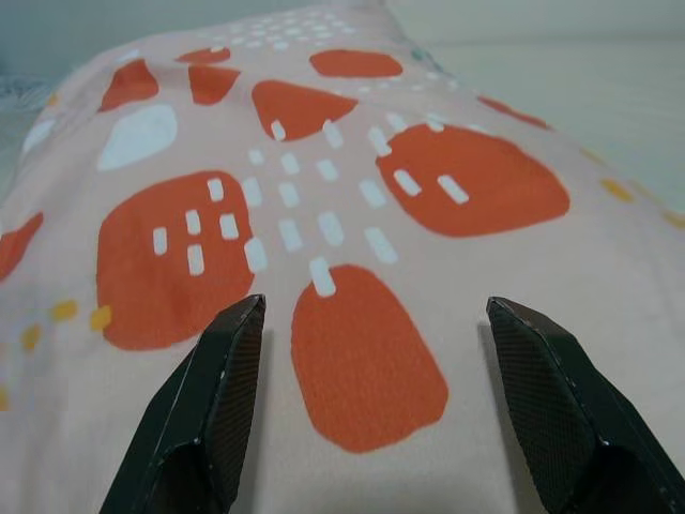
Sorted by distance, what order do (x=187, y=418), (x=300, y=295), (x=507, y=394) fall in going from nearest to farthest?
(x=187, y=418)
(x=507, y=394)
(x=300, y=295)

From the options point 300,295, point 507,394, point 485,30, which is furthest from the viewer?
point 485,30

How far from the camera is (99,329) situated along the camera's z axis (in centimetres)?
14.8

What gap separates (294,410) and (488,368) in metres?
0.05

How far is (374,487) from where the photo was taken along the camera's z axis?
0.342ft

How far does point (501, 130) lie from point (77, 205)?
0.666 feet

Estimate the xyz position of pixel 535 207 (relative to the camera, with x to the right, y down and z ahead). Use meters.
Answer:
(0.069, -0.016, 0.154)

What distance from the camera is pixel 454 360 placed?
0.12m

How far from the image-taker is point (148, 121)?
252mm

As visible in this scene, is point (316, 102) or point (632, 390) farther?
point (316, 102)

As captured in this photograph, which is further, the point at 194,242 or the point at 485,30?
the point at 485,30

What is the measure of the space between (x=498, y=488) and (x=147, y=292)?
0.408 ft

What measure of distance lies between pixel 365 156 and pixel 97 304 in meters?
0.12

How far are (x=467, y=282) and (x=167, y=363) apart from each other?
0.314 feet

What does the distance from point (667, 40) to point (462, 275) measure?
1021 millimetres

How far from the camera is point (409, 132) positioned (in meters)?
0.19

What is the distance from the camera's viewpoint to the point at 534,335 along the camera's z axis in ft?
0.29

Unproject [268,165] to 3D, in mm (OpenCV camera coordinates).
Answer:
(-33, -39, 196)

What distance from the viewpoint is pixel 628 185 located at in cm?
17.4

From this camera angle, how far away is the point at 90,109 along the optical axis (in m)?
0.30

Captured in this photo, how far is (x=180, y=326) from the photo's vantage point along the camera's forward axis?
14.2cm

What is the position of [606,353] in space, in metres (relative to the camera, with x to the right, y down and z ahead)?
(0.071, 0.027, 0.116)

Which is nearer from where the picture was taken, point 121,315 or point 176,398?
point 176,398
